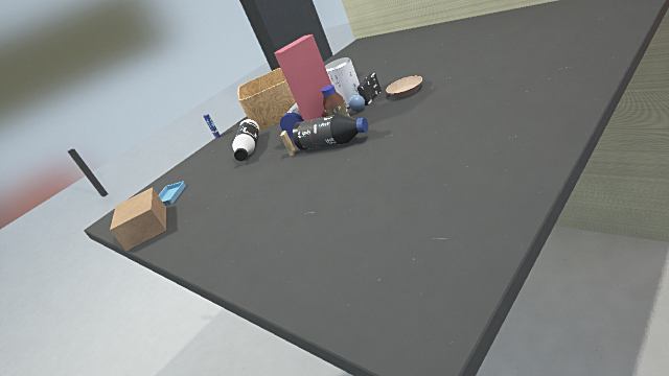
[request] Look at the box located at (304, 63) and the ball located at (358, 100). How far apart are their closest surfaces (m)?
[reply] 0.03
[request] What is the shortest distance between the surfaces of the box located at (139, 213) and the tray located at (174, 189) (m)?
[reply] 0.01
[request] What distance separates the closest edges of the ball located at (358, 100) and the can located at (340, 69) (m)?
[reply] 0.02
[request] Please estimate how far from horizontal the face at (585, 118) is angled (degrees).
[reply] 0
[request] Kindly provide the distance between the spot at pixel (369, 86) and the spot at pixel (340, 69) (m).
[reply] 0.08
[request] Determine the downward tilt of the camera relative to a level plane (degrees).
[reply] 28
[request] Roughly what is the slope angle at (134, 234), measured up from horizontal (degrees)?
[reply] 90
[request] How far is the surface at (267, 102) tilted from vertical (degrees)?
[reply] 0
